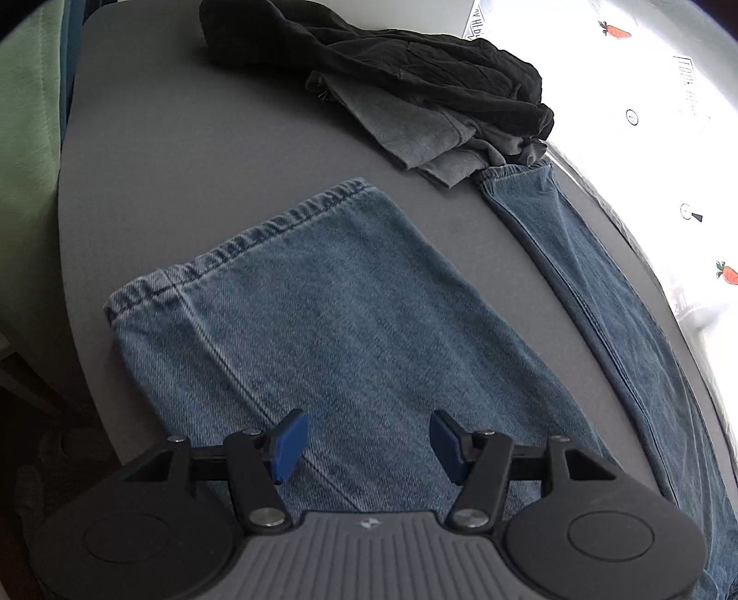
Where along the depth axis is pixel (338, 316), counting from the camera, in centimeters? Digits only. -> 20.7
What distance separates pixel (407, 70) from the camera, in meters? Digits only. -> 0.307
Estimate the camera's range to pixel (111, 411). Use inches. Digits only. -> 5.9
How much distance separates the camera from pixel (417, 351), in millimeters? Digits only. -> 219
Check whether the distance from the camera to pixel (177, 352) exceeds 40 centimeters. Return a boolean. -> False
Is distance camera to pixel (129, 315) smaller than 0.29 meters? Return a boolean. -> True
